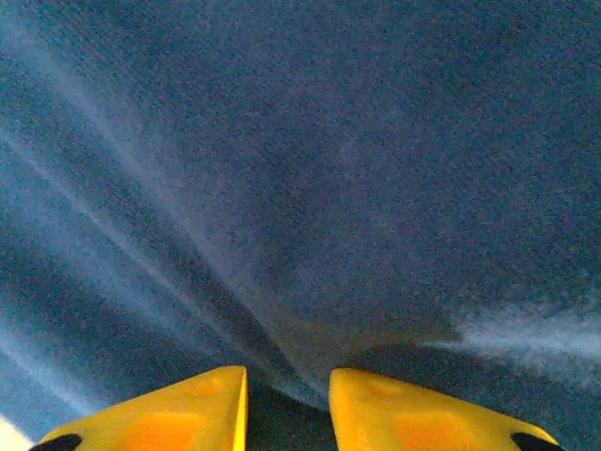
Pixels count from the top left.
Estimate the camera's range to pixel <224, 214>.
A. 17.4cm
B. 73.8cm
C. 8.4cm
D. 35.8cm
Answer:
C. 8.4cm
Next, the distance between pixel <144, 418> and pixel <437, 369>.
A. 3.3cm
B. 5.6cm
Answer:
B. 5.6cm
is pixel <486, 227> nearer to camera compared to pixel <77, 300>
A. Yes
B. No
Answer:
A. Yes
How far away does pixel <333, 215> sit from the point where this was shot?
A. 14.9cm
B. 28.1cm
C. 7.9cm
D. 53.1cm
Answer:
C. 7.9cm
